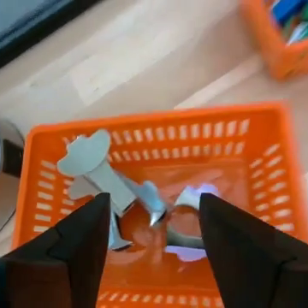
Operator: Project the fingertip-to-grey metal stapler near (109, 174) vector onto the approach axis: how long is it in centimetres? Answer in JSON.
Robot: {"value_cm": 6.1}
